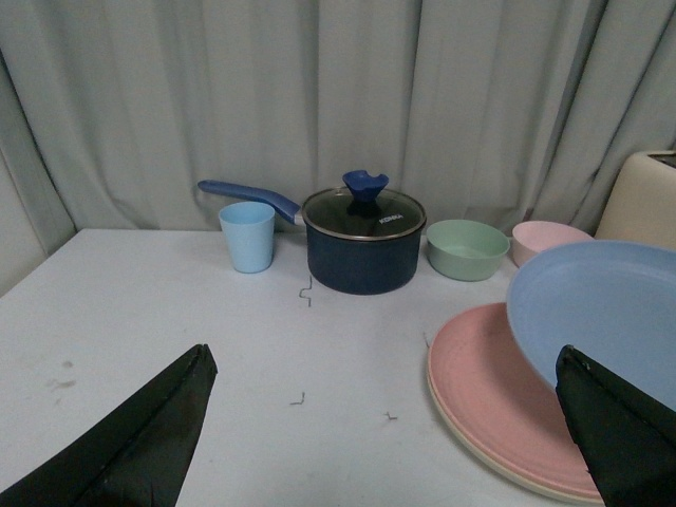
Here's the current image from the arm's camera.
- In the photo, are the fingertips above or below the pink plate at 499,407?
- Above.
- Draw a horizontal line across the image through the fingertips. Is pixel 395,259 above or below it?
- Above.
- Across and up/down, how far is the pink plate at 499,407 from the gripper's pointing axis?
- Right by 14.2 centimeters; down by 24.5 centimeters.
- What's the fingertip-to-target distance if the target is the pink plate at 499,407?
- 34.3 centimeters.
